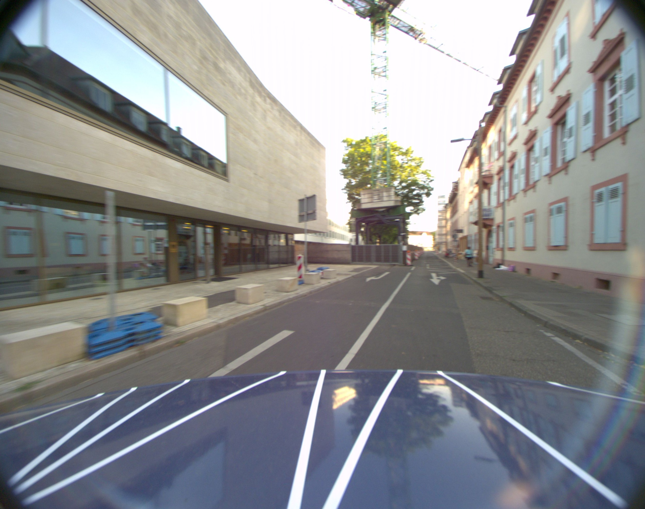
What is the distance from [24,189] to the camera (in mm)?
5008

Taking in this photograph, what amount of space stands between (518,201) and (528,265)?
384 cm

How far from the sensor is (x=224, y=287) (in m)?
9.85

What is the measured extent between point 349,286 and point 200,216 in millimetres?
6999

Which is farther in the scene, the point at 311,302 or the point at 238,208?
the point at 238,208

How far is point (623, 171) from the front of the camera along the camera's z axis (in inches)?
232

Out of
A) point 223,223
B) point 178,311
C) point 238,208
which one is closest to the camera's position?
point 178,311

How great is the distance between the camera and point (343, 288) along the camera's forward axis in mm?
9929

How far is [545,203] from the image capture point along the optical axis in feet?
32.2

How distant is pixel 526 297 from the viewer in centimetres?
713

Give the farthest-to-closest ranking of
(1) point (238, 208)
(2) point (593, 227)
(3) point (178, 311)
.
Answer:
(1) point (238, 208)
(2) point (593, 227)
(3) point (178, 311)

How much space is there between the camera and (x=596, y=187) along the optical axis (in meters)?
6.84

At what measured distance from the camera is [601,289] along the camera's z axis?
267 inches

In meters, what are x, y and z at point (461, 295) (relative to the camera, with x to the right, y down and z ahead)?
(5.02, 1.39, 8.22)

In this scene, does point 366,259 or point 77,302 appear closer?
point 77,302

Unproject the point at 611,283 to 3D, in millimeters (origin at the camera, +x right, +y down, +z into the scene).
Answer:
(7947, 746, 6267)

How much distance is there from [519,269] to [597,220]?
21.3 feet

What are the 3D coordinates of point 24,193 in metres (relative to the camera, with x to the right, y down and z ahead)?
(-6.93, -1.48, 5.24)

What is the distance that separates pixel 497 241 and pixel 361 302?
49.9 feet

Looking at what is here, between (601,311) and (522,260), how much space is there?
812 cm

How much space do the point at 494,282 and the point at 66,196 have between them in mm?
14981

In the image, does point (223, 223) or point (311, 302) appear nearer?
point (311, 302)

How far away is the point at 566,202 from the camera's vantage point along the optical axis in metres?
8.32
